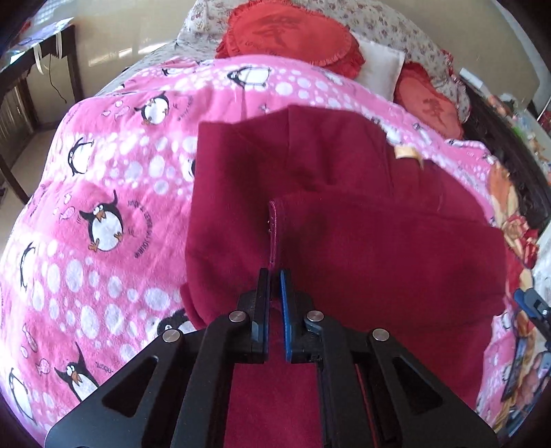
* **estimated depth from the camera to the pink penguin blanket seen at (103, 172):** 6.1 inches
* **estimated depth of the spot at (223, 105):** 7.4 inches
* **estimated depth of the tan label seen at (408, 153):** 7.9 inches
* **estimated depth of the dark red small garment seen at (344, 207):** 6.0 inches
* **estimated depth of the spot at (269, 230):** 5.3 inches
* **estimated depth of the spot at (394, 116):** 10.7 inches
